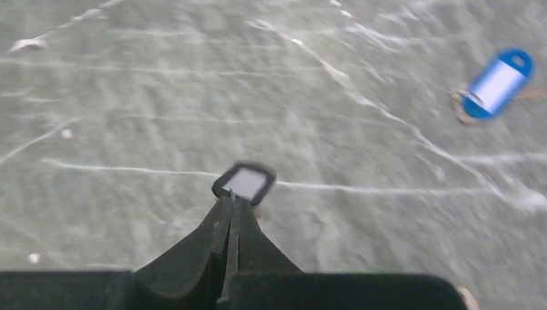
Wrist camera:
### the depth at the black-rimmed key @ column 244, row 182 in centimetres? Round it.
Depth: 28cm.

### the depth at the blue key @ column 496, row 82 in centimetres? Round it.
Depth: 25cm.

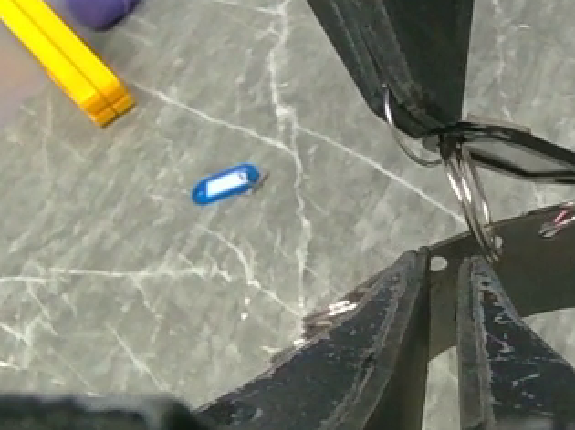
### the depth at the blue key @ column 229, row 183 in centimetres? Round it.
Depth: 56cm.

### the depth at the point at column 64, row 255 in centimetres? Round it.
Depth: 59cm.

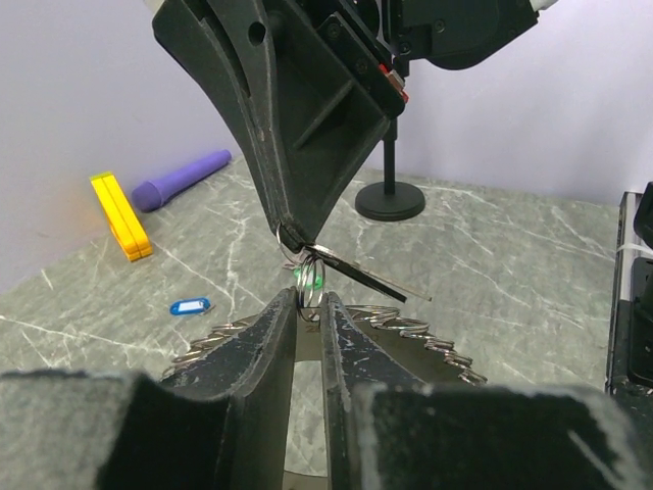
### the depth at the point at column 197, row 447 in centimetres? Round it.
Depth: 5cm.

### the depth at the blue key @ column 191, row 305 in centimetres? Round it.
Depth: 53cm.

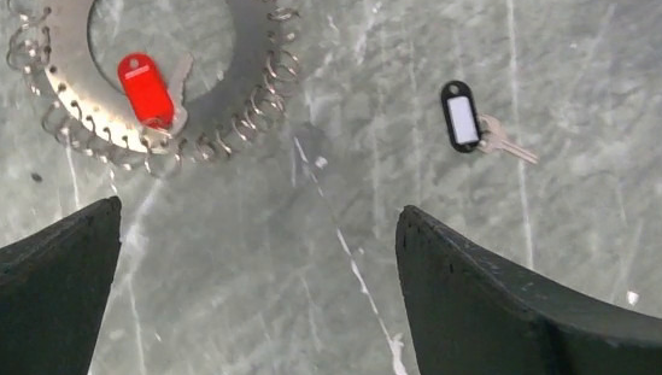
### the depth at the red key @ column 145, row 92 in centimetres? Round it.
Depth: 29cm.

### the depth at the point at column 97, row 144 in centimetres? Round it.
Depth: 29cm.

